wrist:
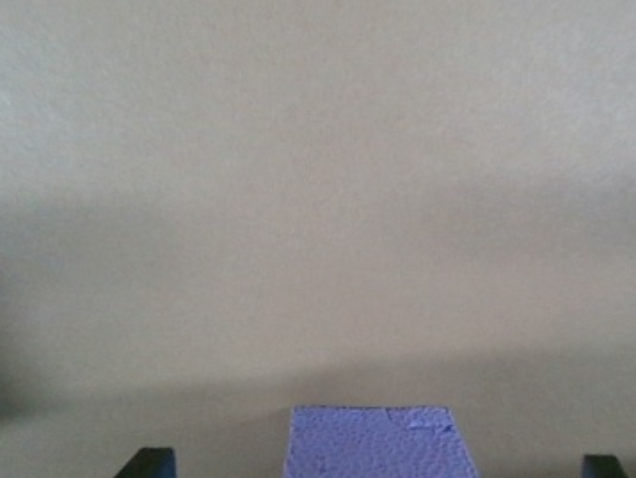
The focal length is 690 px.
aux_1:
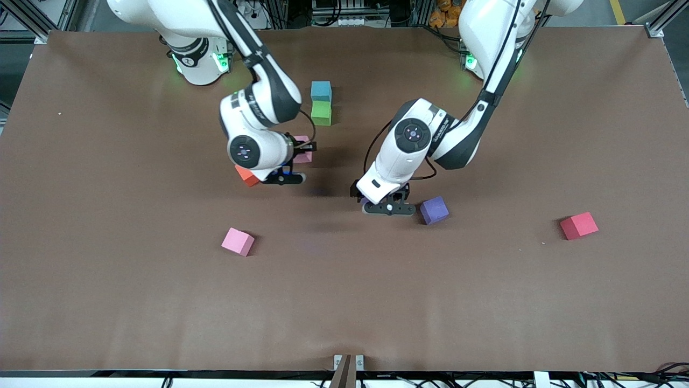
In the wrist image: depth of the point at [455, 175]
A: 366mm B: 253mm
B
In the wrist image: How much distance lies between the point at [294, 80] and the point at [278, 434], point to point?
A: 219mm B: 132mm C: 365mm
B
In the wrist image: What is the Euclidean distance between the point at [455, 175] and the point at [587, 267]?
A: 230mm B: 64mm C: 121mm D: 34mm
B
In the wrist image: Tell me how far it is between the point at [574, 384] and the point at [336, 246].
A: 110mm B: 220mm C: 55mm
A
